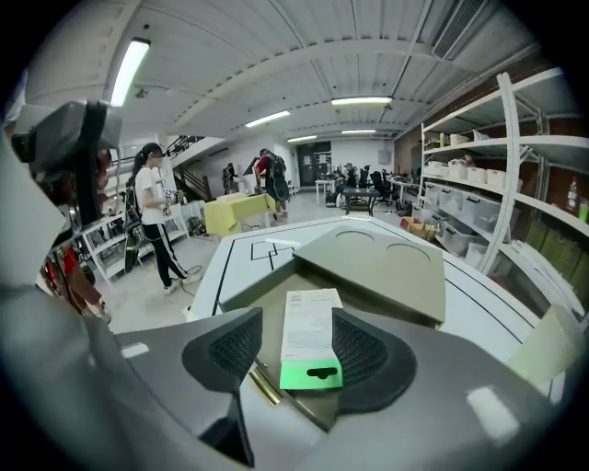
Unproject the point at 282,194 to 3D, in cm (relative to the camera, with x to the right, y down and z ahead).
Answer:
(-23.1, -92.4, 281.7)

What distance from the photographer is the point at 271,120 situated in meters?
3.516

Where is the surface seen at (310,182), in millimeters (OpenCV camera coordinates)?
(692, -2350, 5544)

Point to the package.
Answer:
[308,342]

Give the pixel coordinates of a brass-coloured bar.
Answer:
(263, 387)

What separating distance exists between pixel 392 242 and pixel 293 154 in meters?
6.165

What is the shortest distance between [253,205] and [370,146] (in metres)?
5.684

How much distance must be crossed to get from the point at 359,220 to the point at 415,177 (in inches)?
165.49

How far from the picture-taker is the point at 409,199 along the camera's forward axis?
3408 mm

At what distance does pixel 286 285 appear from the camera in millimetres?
242

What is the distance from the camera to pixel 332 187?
3.941 meters

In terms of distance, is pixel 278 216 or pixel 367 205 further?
pixel 278 216

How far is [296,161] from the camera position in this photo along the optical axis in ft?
17.659

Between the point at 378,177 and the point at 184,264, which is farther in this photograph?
the point at 378,177

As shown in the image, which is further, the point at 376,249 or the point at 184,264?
the point at 184,264

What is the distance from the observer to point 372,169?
4878 mm

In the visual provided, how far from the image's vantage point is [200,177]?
5.115 m

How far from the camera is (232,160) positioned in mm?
4713

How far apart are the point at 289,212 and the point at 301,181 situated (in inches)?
99.44
